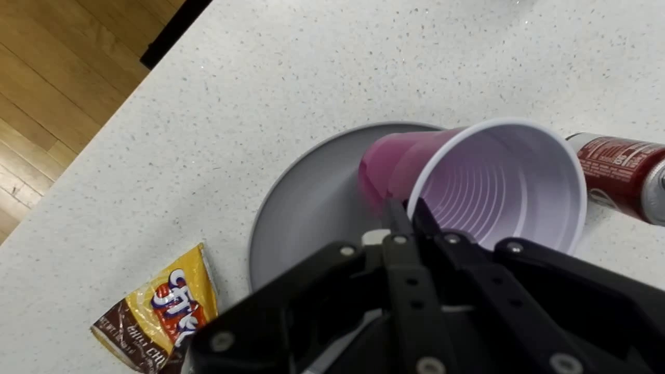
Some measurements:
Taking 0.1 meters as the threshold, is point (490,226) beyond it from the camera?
Yep
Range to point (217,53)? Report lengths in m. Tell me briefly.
Roughly 0.310 meters from the viewpoint.
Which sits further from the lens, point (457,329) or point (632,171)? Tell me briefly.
Point (632,171) sits farther back.
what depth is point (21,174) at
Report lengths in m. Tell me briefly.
About 1.152 meters.
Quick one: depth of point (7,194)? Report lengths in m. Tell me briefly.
Looks like 1.162 meters.
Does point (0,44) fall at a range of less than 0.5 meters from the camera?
Nope
